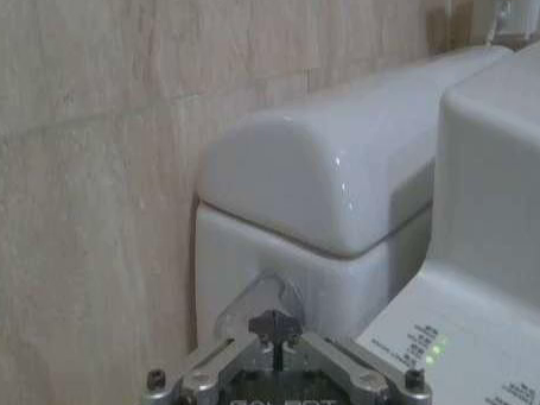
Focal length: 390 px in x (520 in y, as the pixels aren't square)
Q: checking depth order, point (359,35) or point (119,30) nearer the camera?
A: point (119,30)
Q: Determine whether point (227,114) is positioned farther from the camera than point (21,80).
A: yes
Q: Point (75,259) is how far from the camera?
A: about 284 mm
